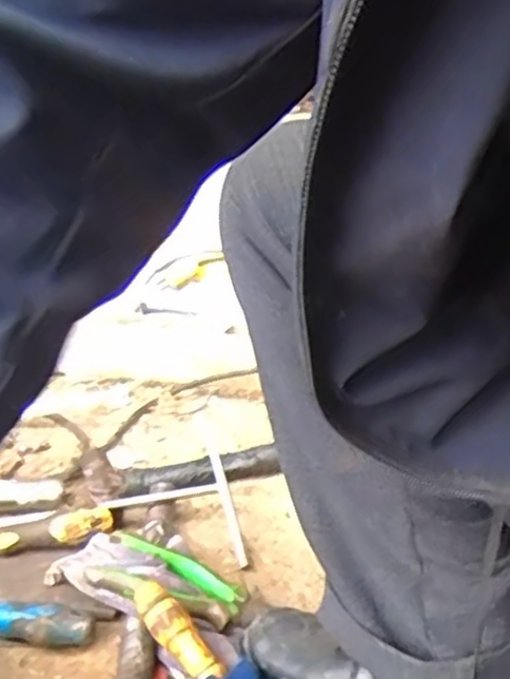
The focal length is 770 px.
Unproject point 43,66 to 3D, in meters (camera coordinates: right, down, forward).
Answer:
(-0.065, -0.085, 0.254)

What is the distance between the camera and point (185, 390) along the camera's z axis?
100.3 cm

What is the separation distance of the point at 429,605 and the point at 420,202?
37.3 centimetres

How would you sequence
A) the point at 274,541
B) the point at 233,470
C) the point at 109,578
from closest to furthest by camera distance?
1. the point at 109,578
2. the point at 274,541
3. the point at 233,470

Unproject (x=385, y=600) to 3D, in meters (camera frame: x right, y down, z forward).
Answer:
(0.088, 0.177, 0.506)

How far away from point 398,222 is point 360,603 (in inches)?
15.14

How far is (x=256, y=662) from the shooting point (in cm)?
59.6

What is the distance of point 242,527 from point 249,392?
258mm

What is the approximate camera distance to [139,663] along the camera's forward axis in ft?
1.983

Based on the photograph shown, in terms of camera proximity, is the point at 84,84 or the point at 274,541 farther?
the point at 274,541

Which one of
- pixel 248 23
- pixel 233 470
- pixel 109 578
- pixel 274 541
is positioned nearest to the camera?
pixel 248 23

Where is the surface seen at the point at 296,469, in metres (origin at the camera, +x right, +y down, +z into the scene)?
(0.030, 0.094, 0.550)

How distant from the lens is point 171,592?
0.632 metres

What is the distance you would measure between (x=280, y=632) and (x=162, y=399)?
42.7 centimetres

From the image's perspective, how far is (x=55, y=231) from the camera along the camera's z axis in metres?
0.274

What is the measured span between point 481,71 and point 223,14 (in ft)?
0.378

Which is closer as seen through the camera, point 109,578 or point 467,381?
point 467,381

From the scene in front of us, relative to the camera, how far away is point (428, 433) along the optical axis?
0.956ft

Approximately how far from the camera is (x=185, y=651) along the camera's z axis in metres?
0.585

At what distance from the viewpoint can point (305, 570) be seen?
0.730 m

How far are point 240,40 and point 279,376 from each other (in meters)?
0.284

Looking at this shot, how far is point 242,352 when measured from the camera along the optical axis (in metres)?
0.999

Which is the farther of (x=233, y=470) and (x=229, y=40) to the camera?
(x=233, y=470)
